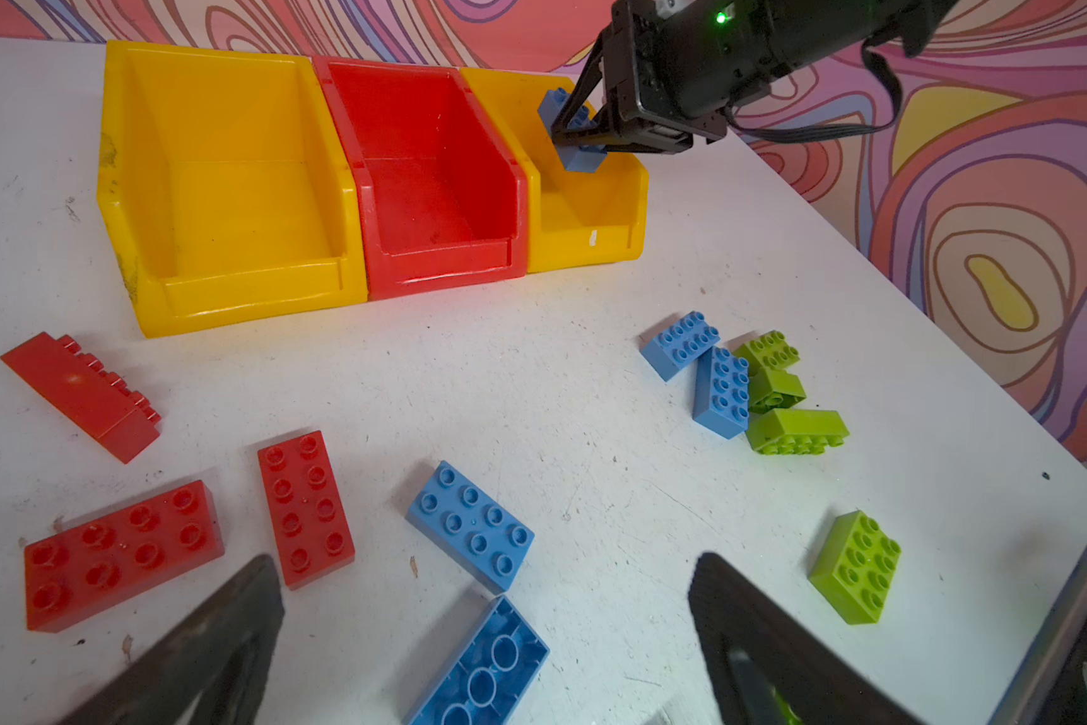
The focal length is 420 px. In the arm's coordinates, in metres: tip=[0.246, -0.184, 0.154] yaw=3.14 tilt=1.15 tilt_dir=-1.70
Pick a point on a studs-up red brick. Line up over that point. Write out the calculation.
Studs-up red brick: at (315, 544)
Going straight down, the gripper lands at: (397, 644)
Offset right in the image ≈ -0.045 m
Offset up in the image ≈ 0.035 m
Image right, in the arm's axes = (cos(yaw), sin(yaw)) = (cos(3.14), sin(3.14)) = (-1.000, 0.002)
Image up, in the arm's axes = (-sin(yaw), cos(yaw)) = (-0.002, -1.000)
Move = offset right × image right + offset up × image up = -0.045 × (-1.000, 0.002) + 0.035 × (-0.002, -1.000) = (0.045, -0.035) m
New position = tip + move = (0.246, -0.184) + (0.045, -0.035) = (0.291, -0.219) m
Distance to move = √(0.045² + (-0.035)²) = 0.057 m
Lined up to begin with (within 0.02 m)? 0.057 ≥ 0.02, so no
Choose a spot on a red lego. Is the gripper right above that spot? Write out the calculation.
Red lego: at (88, 392)
Going straight down, the gripper lands at: (397, 644)
Offset right in the image ≈ -0.159 m
Offset up in the image ≈ 0.089 m
Image right, in the arm's axes = (cos(yaw), sin(yaw)) = (cos(3.14), sin(3.14)) = (-1.000, 0.002)
Image up, in the arm's axes = (-sin(yaw), cos(yaw)) = (-0.002, -1.000)
Move = offset right × image right + offset up × image up = -0.159 × (-1.000, 0.002) + 0.089 × (-0.002, -1.000) = (0.159, -0.089) m
New position = tip + move = (0.246, -0.184) + (0.159, -0.089) = (0.405, -0.273) m
Distance to move = √(0.159² + (-0.089)²) = 0.182 m
Lined up (within 0.02 m)? 0.182 ≥ 0.02, so no
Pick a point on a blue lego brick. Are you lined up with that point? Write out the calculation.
Blue lego brick: at (453, 513)
Going straight down, the gripper lands at: (397, 644)
Offset right in the image ≈ 0.020 m
Offset up in the image ≈ 0.052 m
Image right, in the arm's axes = (cos(yaw), sin(yaw)) = (cos(3.14), sin(3.14)) = (-1.000, 0.002)
Image up, in the arm's axes = (-sin(yaw), cos(yaw)) = (-0.002, -1.000)
Move = offset right × image right + offset up × image up = 0.020 × (-1.000, 0.002) + 0.052 × (-0.002, -1.000) = (-0.020, -0.052) m
New position = tip + move = (0.246, -0.184) + (-0.020, -0.052) = (0.226, -0.236) m
Distance to move = √((-0.020)² + (-0.052)²) = 0.056 m
Lined up (within 0.02 m)? 0.056 ≥ 0.02, so no
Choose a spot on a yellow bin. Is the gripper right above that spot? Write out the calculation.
Yellow bin: at (226, 187)
Going straight down, the gripper lands at: (397, 644)
Offset right in the image ≈ -0.162 m
Offset up in the image ≈ 0.270 m
Image right, in the arm's axes = (cos(yaw), sin(yaw)) = (cos(3.14), sin(3.14)) = (-1.000, 0.002)
Image up, in the arm's axes = (-sin(yaw), cos(yaw)) = (-0.002, -1.000)
Move = offset right × image right + offset up × image up = -0.162 × (-1.000, 0.002) + 0.270 × (-0.002, -1.000) = (0.161, -0.270) m
New position = tip + move = (0.246, -0.184) + (0.161, -0.270) = (0.407, -0.454) m
Distance to move = √(0.161² + (-0.270)²) = 0.314 m
Lined up (within 0.02 m)? 0.314 ≥ 0.02, so no
